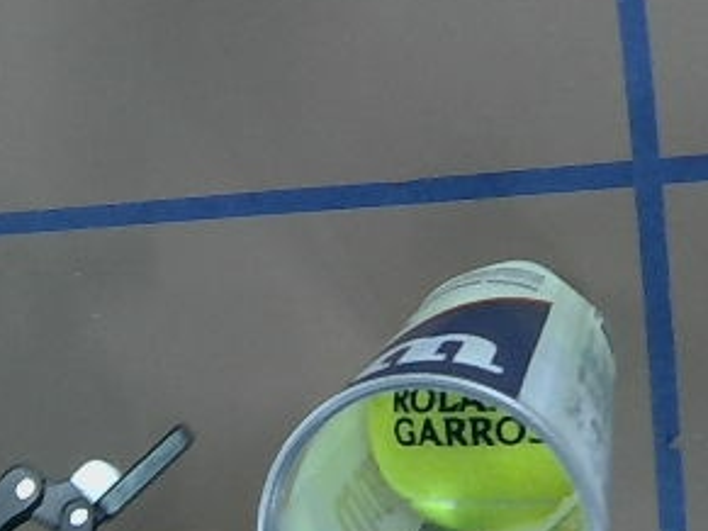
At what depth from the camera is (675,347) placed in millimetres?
440

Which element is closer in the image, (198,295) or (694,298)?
(694,298)

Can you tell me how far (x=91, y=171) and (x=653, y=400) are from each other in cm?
25.0

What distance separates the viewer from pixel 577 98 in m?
0.43

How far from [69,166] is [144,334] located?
0.08m

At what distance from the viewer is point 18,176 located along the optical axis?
49.3 centimetres

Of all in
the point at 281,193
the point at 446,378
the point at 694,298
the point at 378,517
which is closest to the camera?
the point at 446,378

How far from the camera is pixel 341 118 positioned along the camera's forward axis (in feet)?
1.50

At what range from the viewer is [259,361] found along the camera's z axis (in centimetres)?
47.9

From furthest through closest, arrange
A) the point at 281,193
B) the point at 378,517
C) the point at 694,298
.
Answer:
1. the point at 281,193
2. the point at 694,298
3. the point at 378,517

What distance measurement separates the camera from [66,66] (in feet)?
1.57

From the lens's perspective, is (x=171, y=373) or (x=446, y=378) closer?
(x=446, y=378)

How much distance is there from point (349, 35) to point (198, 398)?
0.552ft

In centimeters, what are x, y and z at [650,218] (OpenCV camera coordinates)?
(11.2, -1.8, 43.5)

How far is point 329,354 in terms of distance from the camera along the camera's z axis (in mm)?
471

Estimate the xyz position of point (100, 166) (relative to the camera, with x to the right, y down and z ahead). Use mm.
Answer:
(-111, -43, 483)

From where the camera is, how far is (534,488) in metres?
0.34

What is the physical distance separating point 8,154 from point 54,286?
2.47 inches

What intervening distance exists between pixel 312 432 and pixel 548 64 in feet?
0.70

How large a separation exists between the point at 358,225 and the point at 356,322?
0.04 metres

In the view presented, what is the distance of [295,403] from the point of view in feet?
1.57

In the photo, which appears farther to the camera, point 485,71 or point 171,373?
point 171,373

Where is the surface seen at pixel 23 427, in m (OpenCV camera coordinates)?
(-0.152, 0.074, 0.509)
